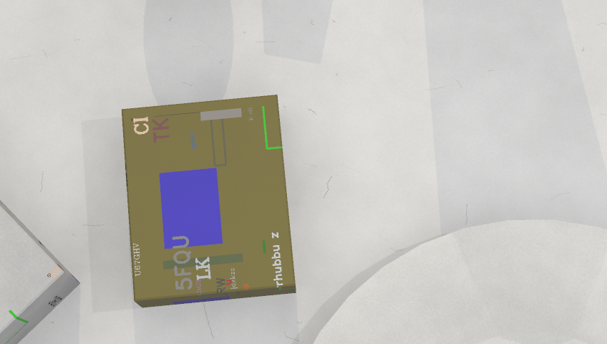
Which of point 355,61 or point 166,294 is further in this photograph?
point 355,61

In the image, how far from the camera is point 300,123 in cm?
57.6

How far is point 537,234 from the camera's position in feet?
1.80

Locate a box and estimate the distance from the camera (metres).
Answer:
(207,201), 0.539 metres

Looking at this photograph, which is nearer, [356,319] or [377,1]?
[356,319]

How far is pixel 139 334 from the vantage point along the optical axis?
0.56m

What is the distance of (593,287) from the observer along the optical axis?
1.795 ft

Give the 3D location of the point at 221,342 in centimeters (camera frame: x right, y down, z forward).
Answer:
(-3.8, 7.8, 55.4)

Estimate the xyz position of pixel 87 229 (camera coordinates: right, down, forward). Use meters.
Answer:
(-0.101, 0.027, 0.565)

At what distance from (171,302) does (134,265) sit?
0.03m

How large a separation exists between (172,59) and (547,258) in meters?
0.20

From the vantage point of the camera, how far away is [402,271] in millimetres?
544

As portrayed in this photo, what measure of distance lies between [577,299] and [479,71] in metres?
0.12

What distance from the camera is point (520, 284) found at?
0.55 meters

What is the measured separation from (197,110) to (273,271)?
0.267ft

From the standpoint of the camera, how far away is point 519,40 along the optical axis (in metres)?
0.58

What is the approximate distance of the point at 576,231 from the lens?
1.795 ft
